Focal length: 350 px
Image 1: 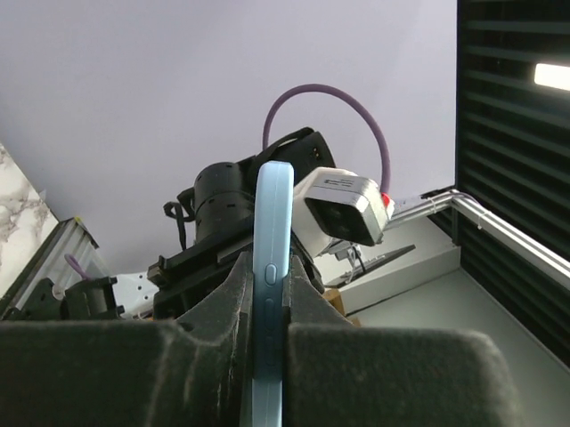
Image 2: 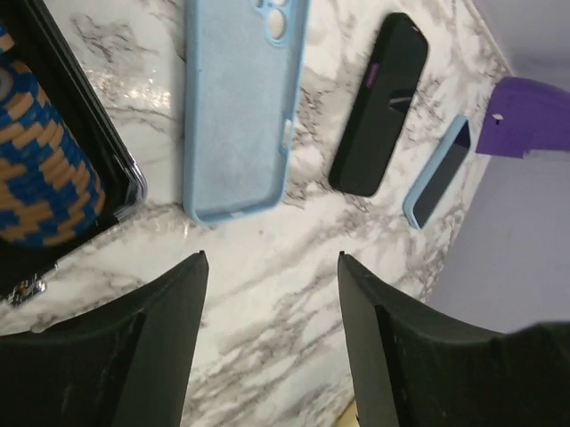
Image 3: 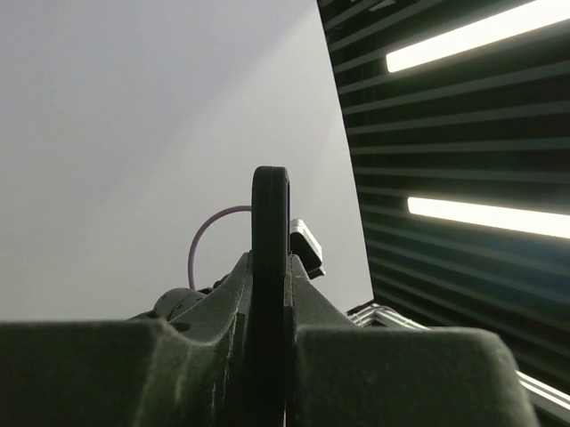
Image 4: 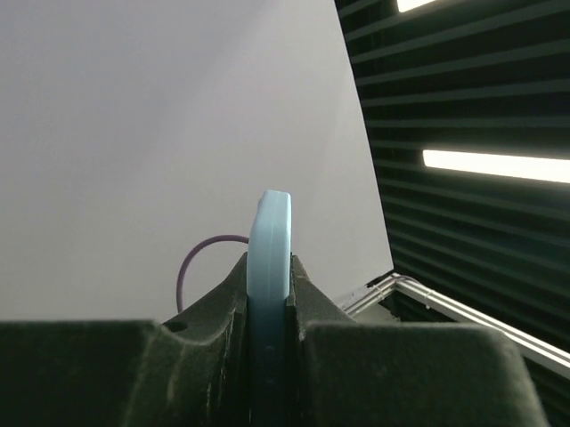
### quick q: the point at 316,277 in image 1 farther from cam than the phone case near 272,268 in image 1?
yes

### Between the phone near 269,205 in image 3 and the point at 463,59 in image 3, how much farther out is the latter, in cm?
172.9 cm

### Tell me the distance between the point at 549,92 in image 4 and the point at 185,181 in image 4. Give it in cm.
172.5 cm

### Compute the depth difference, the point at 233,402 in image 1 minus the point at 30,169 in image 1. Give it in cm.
-64.7 cm

